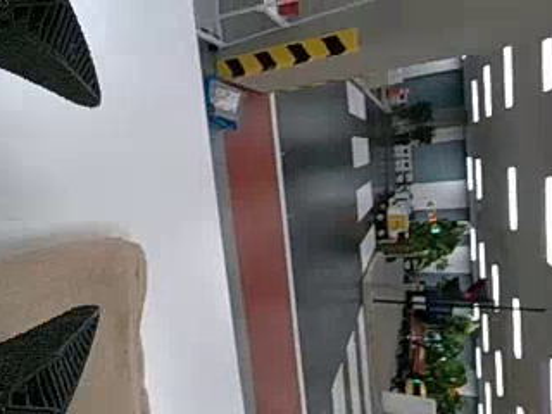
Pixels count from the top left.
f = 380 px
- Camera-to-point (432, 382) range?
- 9.68 meters
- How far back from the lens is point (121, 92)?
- 0.35 meters
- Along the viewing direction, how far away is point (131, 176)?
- 0.36 meters
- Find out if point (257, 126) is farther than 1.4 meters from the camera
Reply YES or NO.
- YES
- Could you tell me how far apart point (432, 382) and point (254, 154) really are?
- 9.36 meters
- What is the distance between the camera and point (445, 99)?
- 13.05 meters
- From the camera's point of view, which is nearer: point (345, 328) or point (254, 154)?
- point (254, 154)
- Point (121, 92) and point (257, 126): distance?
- 2.51 meters
